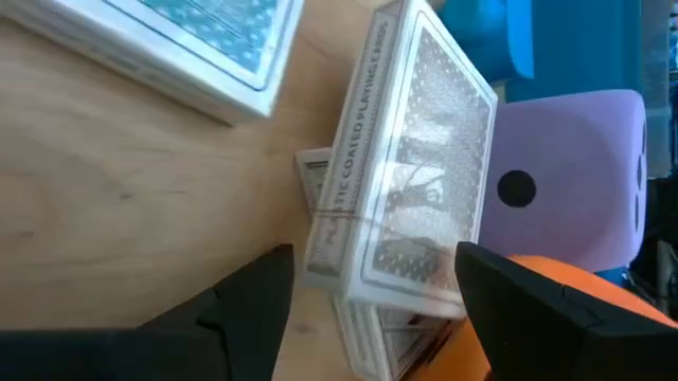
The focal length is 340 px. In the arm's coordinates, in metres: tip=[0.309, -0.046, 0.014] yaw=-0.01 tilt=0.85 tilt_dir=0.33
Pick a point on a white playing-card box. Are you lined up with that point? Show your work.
White playing-card box: at (408, 181)
Where the gripper would land, going straight down: (373, 253)
Offset right in the image ≈ -0.001 m
Offset up in the image ≈ 0.024 m
Image right, in the arm's axes = (cos(yaw), sin(yaw)) = (cos(-0.01), sin(-0.01)) = (1.000, -0.010)
Image up, in the arm's axes = (-sin(yaw), cos(yaw)) = (0.010, 1.000)
Move = offset right × image right + offset up × image up = -0.001 × (1.000, -0.010) + 0.024 × (0.010, 1.000) = (-0.001, 0.024) m
Target = tip + move = (0.309, -0.046) + (-0.001, 0.024) = (0.308, -0.022) m
Distance to move = √((-0.001)² + 0.024²) = 0.024 m
Lined up (within 0.02 m)? 0.024 ≥ 0.02, so no
